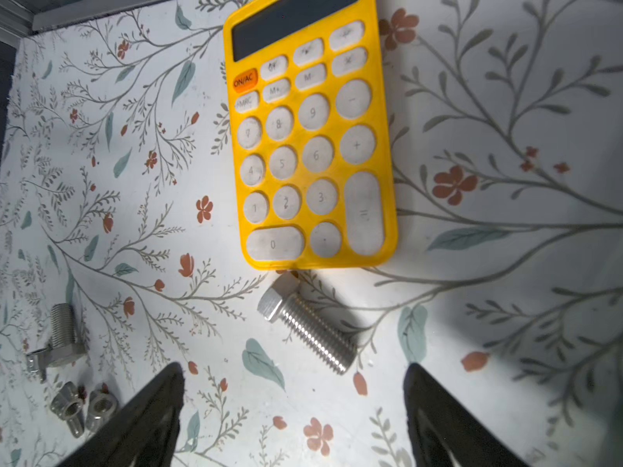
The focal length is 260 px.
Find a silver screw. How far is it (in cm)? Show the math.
Pixel: (308, 327)
Endpoints: (270, 287), (345, 371)
Size in the image = √((345 − 270)² + (371 − 287)²) = 113 px
Real size ≈ 5.2 cm
Distance from the camera = focal length × real size / size in the image = 260 × 5.2 / 113 = 12.0 cm
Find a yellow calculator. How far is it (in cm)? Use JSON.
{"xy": [310, 133], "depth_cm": 13.1}
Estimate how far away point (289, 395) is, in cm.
14.4
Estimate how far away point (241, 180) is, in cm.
15.2
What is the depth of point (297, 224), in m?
0.136
